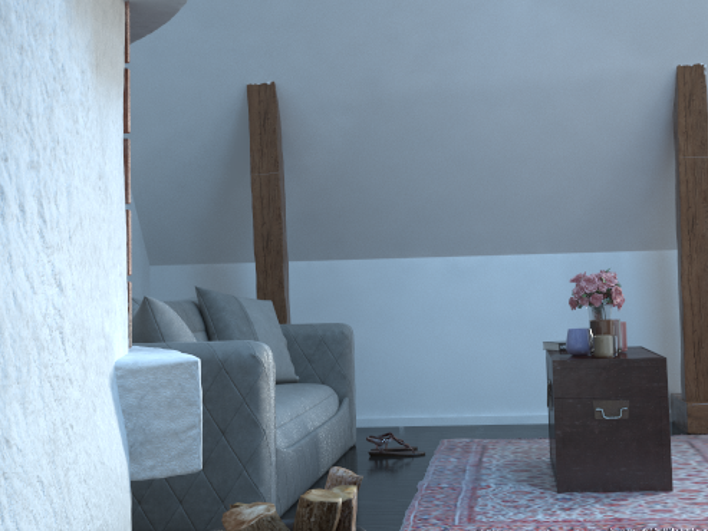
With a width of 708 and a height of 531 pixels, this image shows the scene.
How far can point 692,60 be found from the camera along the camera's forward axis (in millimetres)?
6346

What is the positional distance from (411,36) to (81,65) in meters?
4.42

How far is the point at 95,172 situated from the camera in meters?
2.18

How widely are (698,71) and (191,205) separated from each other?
113 inches

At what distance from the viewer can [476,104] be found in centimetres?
661

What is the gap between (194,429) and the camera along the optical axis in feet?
7.61

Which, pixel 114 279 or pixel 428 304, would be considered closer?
pixel 114 279

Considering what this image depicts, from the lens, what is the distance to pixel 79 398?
6.33 feet

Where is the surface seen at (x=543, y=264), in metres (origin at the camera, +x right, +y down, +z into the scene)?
(1.08, -0.01, 7.22)

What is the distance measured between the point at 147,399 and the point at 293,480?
8.01ft

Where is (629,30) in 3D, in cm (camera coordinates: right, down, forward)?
(138, -117, 627)

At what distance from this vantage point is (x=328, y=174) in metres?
6.98

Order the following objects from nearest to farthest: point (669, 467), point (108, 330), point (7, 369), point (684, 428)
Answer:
point (7, 369), point (108, 330), point (669, 467), point (684, 428)

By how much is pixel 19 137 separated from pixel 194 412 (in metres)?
0.68

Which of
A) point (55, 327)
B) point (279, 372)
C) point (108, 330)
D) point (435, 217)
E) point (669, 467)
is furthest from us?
point (435, 217)

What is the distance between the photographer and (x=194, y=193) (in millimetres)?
7132

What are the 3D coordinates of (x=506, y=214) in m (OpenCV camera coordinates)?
(0.85, -0.28, 7.06)

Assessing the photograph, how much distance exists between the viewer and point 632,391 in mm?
4757

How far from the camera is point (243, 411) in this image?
4158mm

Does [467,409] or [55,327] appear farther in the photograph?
[467,409]

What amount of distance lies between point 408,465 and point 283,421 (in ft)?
3.21

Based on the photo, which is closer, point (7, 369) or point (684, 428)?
point (7, 369)

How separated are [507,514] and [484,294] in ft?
9.79
